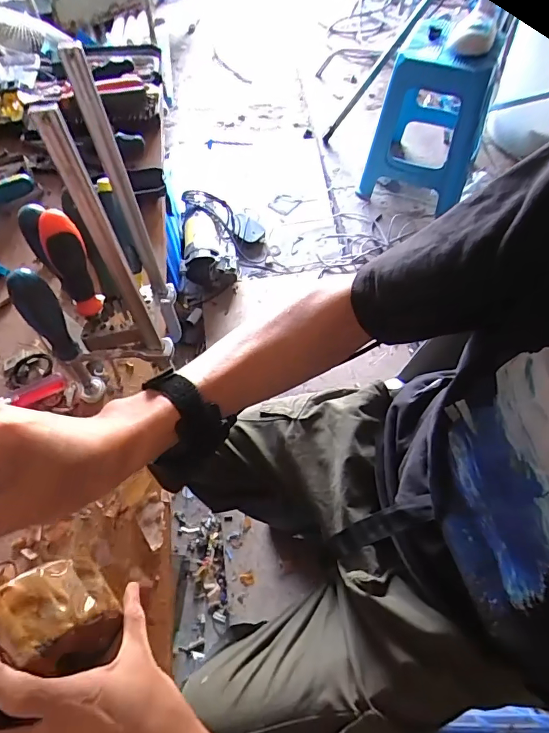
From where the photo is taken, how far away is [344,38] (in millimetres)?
1920

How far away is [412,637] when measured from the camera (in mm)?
491

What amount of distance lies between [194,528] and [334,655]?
0.67 meters

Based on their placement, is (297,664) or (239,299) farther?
(239,299)

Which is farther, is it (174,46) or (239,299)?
(174,46)

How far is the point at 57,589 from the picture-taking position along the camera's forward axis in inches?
12.50

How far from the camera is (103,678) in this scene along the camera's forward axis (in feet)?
1.00

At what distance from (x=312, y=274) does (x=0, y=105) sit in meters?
0.96

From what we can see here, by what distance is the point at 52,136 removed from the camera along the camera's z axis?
9.94 inches

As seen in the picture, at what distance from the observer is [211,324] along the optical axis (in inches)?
56.13

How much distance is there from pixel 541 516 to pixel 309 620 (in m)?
0.37

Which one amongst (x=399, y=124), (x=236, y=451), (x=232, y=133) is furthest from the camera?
(x=232, y=133)

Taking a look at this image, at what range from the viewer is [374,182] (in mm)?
1543

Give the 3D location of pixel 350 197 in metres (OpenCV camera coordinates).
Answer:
(0.281, -0.621, 1.629)

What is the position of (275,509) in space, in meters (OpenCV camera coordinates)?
(0.002, 0.259, 0.801)

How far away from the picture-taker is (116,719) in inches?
11.38

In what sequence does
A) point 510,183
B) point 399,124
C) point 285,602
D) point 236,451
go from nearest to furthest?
point 510,183
point 236,451
point 285,602
point 399,124

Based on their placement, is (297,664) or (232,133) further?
(232,133)

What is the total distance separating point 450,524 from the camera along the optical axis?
433mm

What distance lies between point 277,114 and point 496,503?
2022 millimetres

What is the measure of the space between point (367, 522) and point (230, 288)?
105.0 centimetres

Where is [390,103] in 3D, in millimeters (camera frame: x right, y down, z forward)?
(336, -760, 1276)

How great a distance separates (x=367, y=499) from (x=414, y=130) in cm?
168.1
